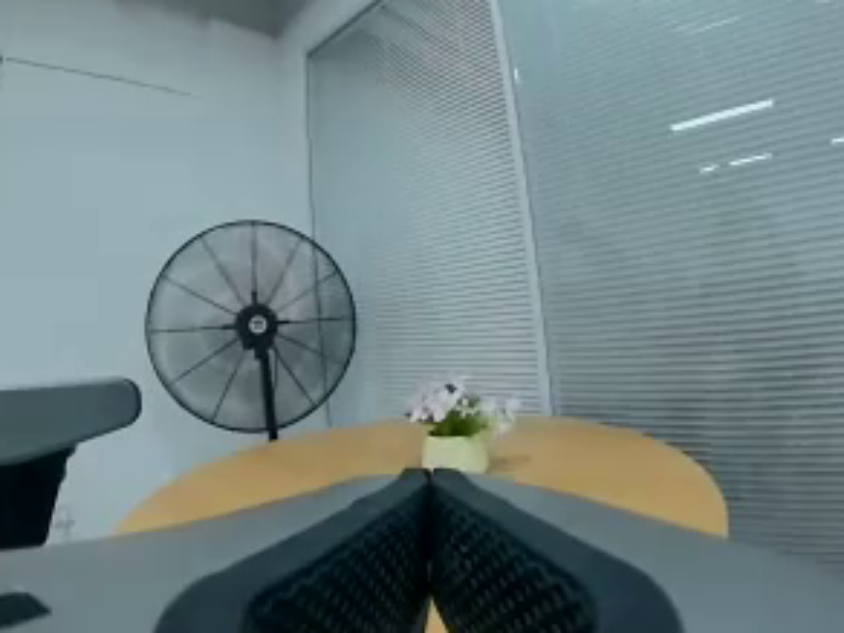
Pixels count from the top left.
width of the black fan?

2.5 ft

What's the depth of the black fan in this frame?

5.1 ft

